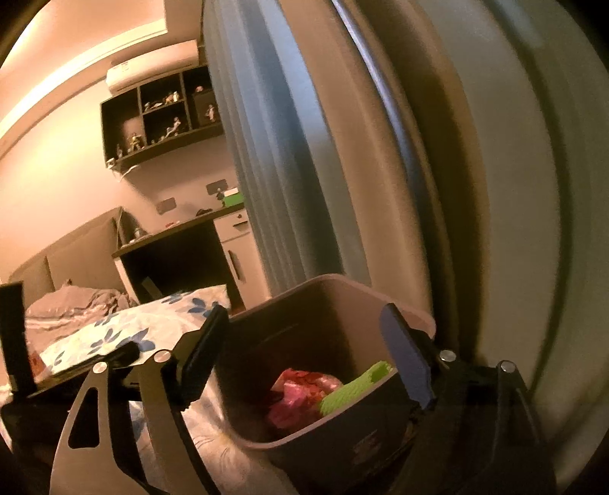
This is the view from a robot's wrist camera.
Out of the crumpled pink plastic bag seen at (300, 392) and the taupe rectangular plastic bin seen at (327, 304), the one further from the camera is the taupe rectangular plastic bin.
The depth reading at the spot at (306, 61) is 36 cm.
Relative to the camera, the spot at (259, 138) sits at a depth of 69 cm.
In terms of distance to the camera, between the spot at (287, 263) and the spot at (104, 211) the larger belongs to the spot at (104, 211).
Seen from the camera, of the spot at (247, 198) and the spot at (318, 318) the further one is the spot at (247, 198).
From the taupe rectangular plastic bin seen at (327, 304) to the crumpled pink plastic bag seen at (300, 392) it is 16 cm.
